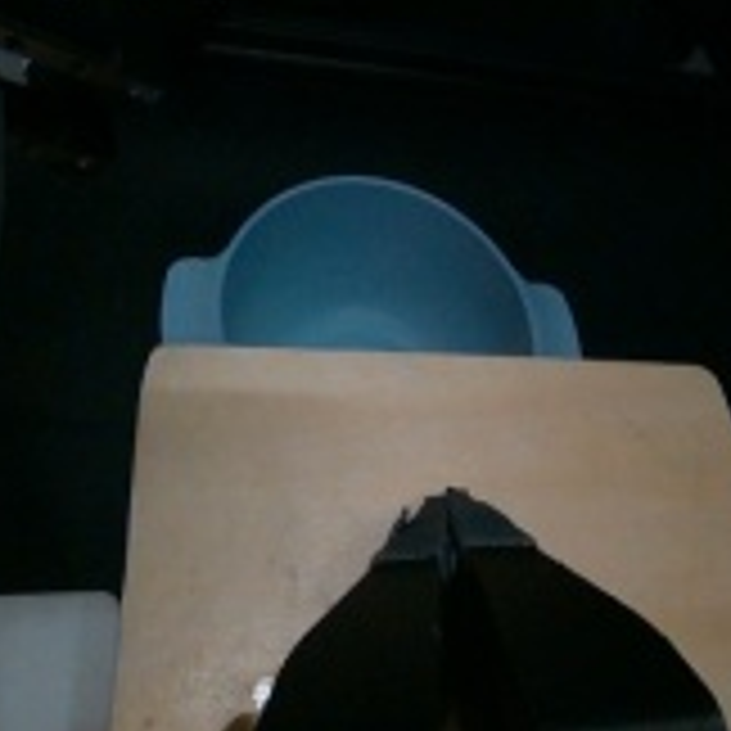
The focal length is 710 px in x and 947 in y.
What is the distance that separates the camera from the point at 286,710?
7.5cm

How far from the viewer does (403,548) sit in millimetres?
111

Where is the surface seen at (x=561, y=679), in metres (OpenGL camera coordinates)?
(0.022, -0.027, -0.077)

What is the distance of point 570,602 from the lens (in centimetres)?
9.1

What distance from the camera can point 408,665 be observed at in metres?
0.08

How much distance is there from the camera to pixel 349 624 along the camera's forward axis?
0.09 meters

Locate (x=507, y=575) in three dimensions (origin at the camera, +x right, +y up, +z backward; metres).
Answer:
(0.021, -0.023, -0.101)

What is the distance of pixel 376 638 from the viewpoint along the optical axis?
3.45 inches

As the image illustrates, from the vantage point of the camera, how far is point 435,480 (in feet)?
0.48

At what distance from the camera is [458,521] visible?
120 mm

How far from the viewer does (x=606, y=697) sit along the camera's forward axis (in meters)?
0.07
